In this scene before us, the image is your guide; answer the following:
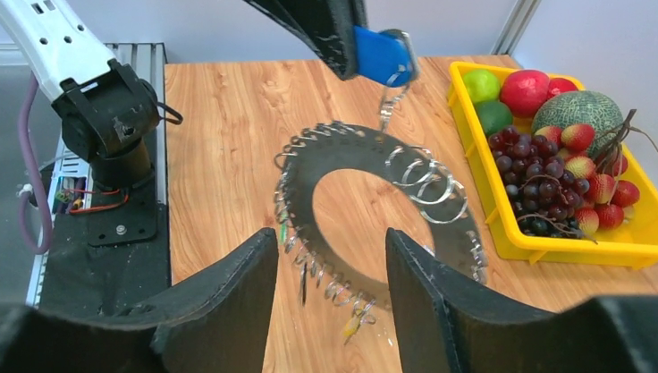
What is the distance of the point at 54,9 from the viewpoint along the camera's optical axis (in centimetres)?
34.6

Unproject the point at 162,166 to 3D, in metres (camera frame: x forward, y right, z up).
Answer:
(0.504, -0.218, 0.026)

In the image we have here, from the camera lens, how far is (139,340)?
46 mm

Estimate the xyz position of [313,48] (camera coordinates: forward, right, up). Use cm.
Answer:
(18.7, -0.8, 6.7)

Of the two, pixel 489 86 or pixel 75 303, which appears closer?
pixel 75 303

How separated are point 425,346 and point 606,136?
58.0 cm

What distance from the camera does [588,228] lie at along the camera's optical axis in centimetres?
50.2

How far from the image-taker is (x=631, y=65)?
62.6cm

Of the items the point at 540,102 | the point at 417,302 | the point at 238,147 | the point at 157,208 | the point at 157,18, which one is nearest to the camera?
the point at 417,302

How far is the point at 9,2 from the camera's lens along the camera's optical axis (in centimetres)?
32.6

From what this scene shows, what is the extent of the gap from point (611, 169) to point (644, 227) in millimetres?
96

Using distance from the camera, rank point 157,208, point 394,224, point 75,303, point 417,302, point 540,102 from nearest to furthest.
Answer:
point 417,302 → point 75,303 → point 157,208 → point 394,224 → point 540,102

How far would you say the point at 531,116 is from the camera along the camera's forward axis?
2.056ft

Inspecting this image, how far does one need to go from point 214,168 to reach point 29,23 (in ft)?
0.793

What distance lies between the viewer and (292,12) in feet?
0.590

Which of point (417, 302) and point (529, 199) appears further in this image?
point (529, 199)

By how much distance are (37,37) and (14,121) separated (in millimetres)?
250

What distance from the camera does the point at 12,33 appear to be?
34.5 centimetres

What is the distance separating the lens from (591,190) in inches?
19.71

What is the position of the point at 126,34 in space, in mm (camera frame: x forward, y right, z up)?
(658, -345, 259)

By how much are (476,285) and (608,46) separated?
30.54 inches

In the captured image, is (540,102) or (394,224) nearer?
(394,224)

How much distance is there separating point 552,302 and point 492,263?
8.1cm
